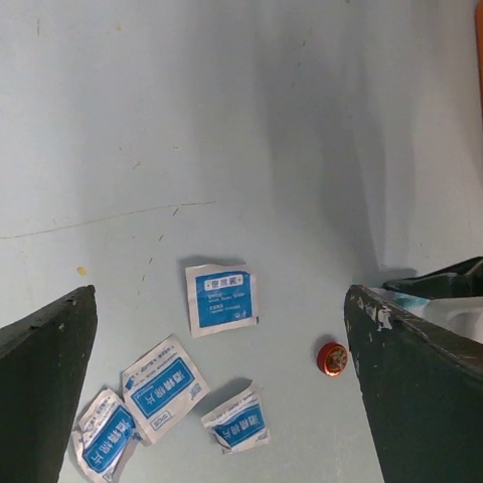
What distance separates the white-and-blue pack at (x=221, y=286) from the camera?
From where the picture was taken, the white-and-blue pack at (x=221, y=286) is about 11.4 inches away.

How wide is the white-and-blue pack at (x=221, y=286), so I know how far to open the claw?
A grasp on the white-and-blue pack at (x=221, y=286) requires a jaw opening of about 1.9 inches.

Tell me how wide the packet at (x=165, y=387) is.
The real-world width of the packet at (x=165, y=387) is close to 1.9 inches.

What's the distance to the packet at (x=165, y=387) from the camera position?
Judging by eye, the packet at (x=165, y=387) is 10.9 inches from the camera.

